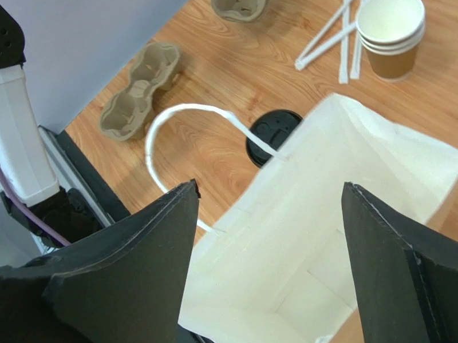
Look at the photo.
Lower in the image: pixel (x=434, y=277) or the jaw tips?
Pixel (x=434, y=277)

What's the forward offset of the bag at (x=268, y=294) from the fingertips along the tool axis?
Roughly 6.2 cm

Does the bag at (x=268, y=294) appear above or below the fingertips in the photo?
Below

